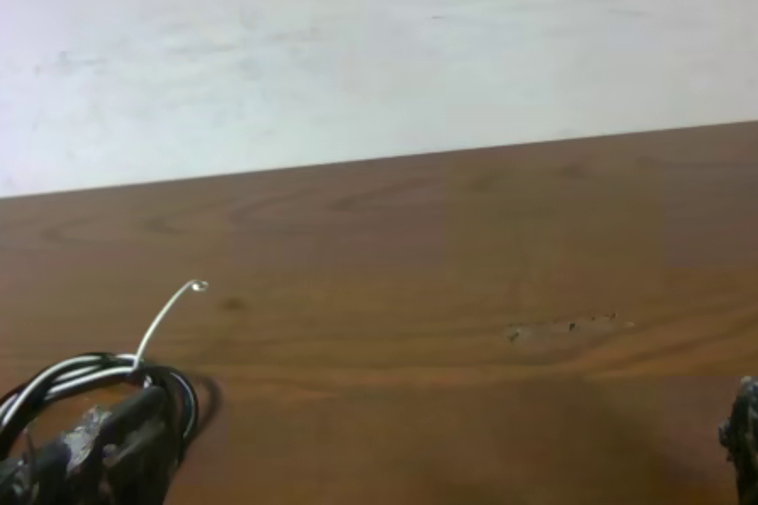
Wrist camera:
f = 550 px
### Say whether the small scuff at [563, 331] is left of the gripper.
nope

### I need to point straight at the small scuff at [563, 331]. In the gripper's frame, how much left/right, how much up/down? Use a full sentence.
To center the small scuff at [563, 331] on the tool axis, the gripper moves 3.0 in to the right and 4.9 in down.

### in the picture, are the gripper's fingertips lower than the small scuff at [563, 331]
Yep.

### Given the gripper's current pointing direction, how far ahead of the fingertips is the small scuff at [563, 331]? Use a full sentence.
Along the tool axis, the small scuff at [563, 331] sits beyond the tool tip by 8.8 in.

